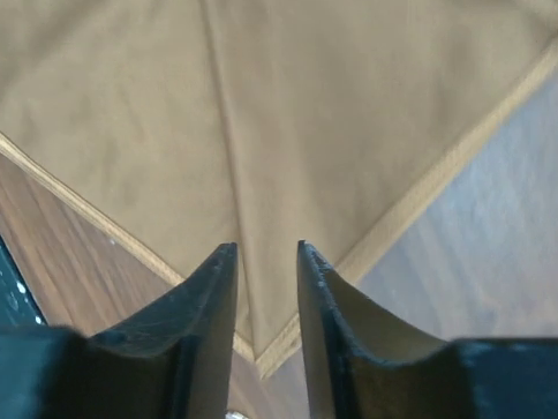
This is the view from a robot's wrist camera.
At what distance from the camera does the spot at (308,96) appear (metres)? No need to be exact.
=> 0.22 metres
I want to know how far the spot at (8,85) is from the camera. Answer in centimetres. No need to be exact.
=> 24 centimetres
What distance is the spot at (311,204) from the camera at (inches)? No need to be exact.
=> 9 inches
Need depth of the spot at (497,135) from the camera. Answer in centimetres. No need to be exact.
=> 21 centimetres
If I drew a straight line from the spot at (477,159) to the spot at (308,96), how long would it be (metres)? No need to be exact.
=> 0.09 metres
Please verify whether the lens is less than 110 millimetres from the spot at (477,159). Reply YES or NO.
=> NO
